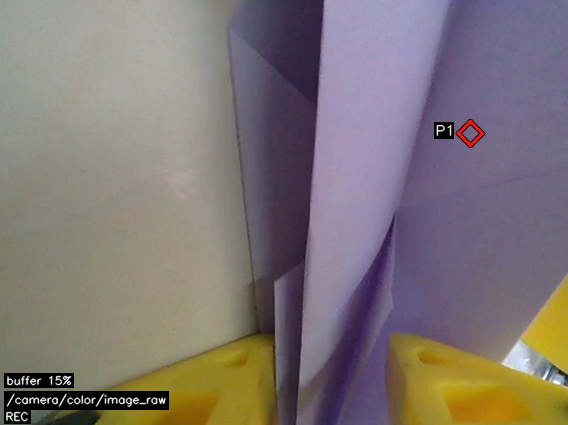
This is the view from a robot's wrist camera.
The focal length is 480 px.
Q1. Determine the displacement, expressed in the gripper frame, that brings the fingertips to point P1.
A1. Right: 2.4 centimeters, up: 4.3 centimeters and forward: 1.1 centimeters.

